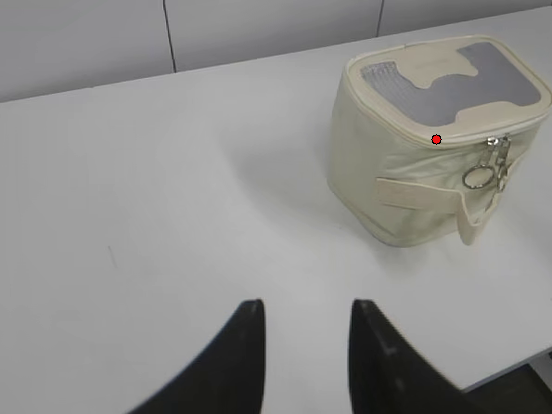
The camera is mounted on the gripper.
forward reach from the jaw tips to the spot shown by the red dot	10.4 inches
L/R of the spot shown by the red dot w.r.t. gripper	right
